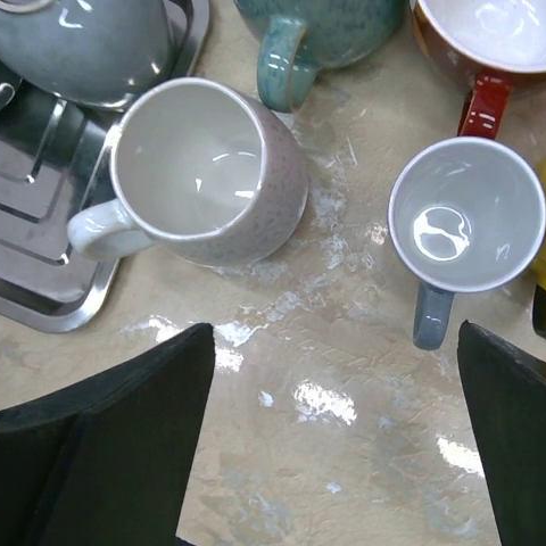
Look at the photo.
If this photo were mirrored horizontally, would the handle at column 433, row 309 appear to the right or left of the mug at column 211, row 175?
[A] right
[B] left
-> [B] left
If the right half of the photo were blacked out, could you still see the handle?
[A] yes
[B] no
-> [B] no
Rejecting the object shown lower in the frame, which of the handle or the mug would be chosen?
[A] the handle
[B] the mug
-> [B] the mug
